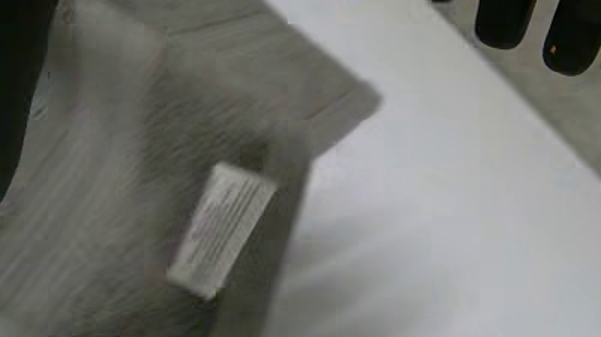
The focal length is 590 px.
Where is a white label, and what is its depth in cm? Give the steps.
Location: (221, 228)
Opposite edges: (192, 217), (246, 244)
Size in the image = √((246 − 192)² + (244 − 217)²) = 60 px
Real size ≈ 2.6 cm
Depth = focal length × real size ÷ size in the image = 590 × 2.6 ÷ 60 = 25.6 cm
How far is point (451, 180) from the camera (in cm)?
40.9
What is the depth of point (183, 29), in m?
0.349
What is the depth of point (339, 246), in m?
0.296
